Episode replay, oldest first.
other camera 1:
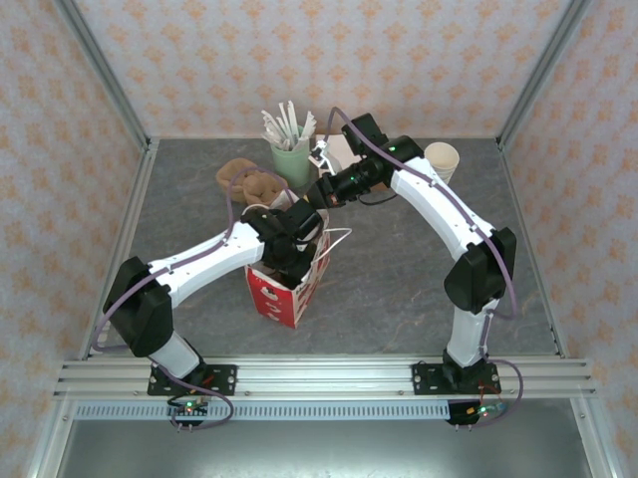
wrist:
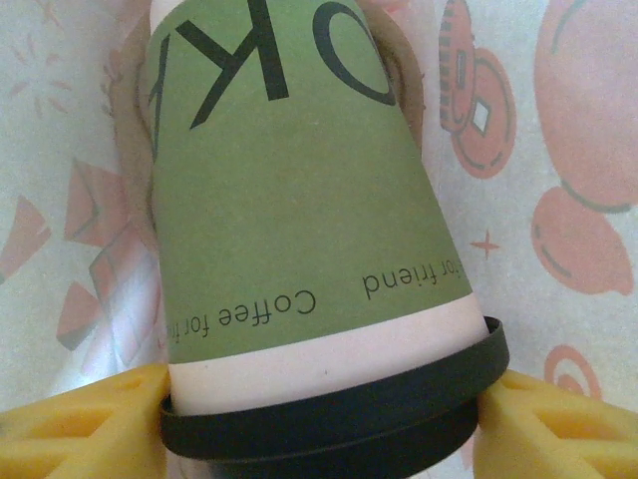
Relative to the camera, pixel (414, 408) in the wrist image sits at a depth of 6.6 centimeters.
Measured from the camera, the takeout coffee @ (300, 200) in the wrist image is 7.7 centimeters away.
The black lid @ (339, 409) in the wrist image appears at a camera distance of 6.5 centimeters.
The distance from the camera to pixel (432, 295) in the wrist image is 7.8 centimeters.
